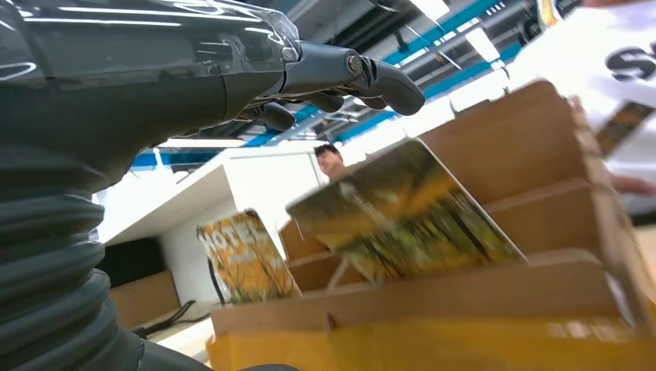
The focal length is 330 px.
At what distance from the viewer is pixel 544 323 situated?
3.34 inches

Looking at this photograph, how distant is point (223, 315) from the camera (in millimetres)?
182

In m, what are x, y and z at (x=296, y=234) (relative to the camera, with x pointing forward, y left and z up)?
(0.266, 0.026, -0.037)

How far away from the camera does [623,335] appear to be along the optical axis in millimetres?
75

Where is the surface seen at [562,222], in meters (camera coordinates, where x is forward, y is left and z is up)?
(0.110, -0.077, -0.011)

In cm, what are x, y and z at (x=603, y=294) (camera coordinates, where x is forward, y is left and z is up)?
(7.7, -6.4, -2.5)

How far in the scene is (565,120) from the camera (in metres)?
0.182

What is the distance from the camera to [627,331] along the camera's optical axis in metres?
0.074

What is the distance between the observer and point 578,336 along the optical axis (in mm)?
80

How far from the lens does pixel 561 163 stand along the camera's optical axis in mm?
186

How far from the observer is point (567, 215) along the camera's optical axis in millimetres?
108

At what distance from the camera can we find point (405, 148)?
77 mm
